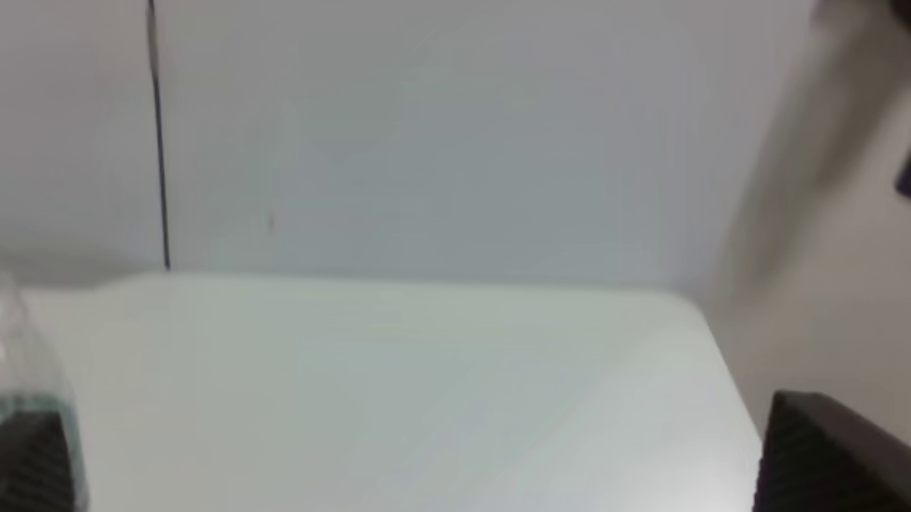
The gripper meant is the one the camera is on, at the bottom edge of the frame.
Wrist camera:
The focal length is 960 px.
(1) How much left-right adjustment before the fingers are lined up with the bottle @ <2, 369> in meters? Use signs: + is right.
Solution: -0.20
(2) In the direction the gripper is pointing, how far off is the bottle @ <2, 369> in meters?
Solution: 0.33
